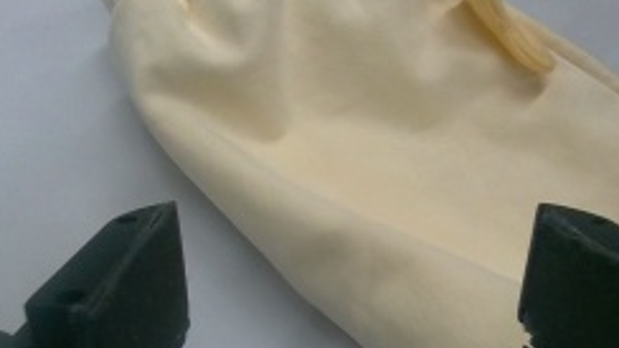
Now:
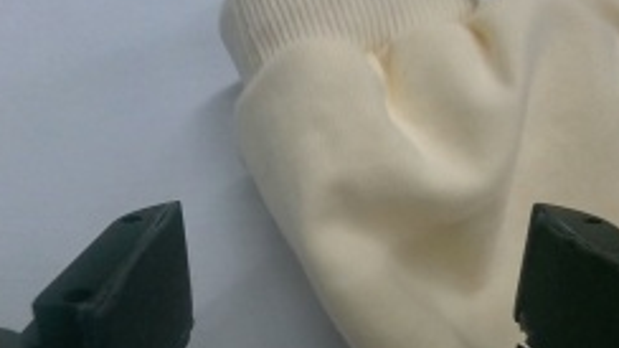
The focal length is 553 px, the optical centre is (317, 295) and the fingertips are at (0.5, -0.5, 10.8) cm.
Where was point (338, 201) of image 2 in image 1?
[156, 79]
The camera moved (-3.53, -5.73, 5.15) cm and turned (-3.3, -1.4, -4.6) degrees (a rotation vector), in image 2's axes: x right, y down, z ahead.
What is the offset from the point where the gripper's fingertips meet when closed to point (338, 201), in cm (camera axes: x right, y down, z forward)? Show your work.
Match in image 1: (156, 79)
Lens distortion: small
With the camera's turn undone = (156, 79) rotated by (3.3, 1.4, 4.6) degrees = (186, 31)
Shift in y = 31 − 201 = -170 px
Pixels from centre = 31 − 295 = -264 px
Depth = (focal length × move down − pixels from centre × move ahead) ÷ shift = (553 × (-5.73) − (-264) × 5.15) ÷ (-170) = (-3168.69 − (-1359.6)) ÷ (-170) = -1809.09 ÷ (-170) = 10.6 cm
Right of the camera = (x − centre x) × depth ÷ focal length = (338 − 317) × 10.6 ÷ 553 = 0.4 cm
Down from the camera = (y − centre y) × depth ÷ focal length = (201 − 295) × 10.6 ÷ 553 = -1.8 cm
Offset = (right, down, depth) − fingertips = (0.4, -1.8, 10.6) − (0.5, -0.5, 10.8) = (-0.1, -1.3, -0.2) cm
Would the fingertips close on that exact spot? maybe
